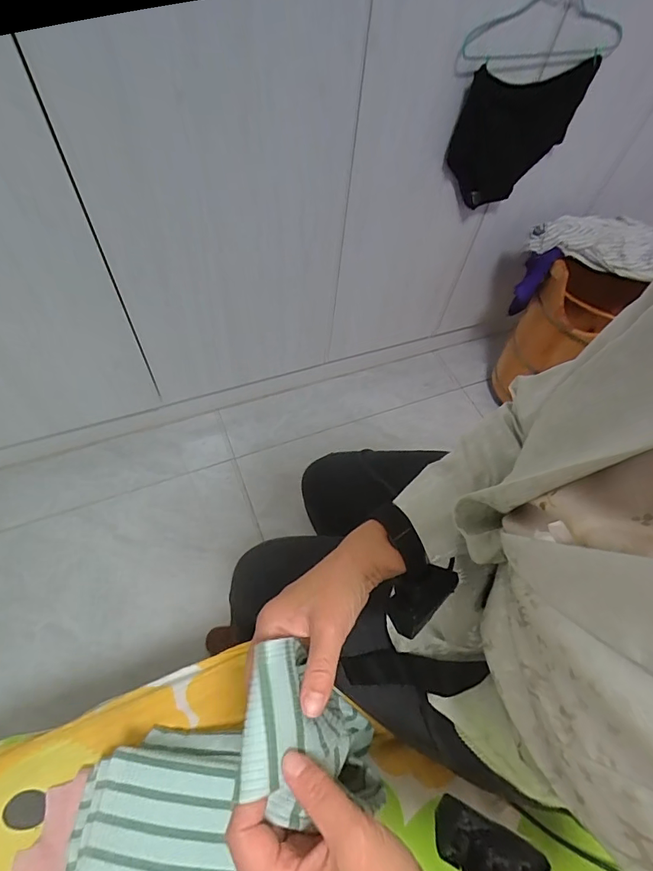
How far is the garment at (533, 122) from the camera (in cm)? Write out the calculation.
Endpoints: (601, 55), (467, 208)
Actual span ≈ 39.5 cm
Span in pixels = √((601 - 467)² + (208 - 55)²) = 203 px
Focal length ≈ 430 px
Depth = focal length × actual span / span in pixels = 430 × 39.5 / 203 = 83.7 cm
